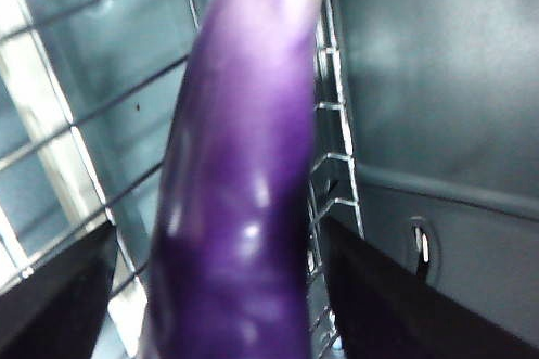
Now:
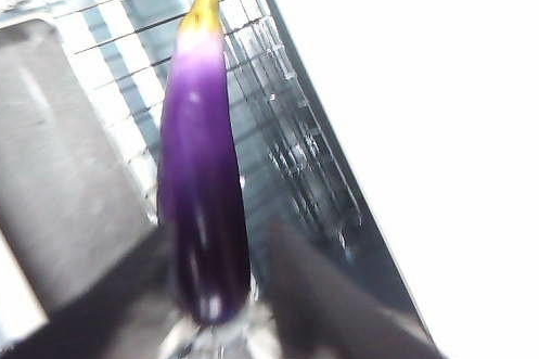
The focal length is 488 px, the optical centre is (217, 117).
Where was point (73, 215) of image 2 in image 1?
out of view
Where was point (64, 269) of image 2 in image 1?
out of view
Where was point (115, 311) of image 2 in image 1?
on the gripper
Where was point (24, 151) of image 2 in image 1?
out of view
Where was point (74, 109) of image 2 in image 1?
out of view
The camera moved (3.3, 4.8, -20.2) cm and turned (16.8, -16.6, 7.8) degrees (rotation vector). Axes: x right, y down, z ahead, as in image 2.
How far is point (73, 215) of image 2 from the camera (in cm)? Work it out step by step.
In image 1: out of view, so can't triangulate
Depth ≈ 33.6 cm
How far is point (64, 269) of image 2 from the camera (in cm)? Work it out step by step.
In image 1: out of view, so can't triangulate
Depth ≈ 32.8 cm
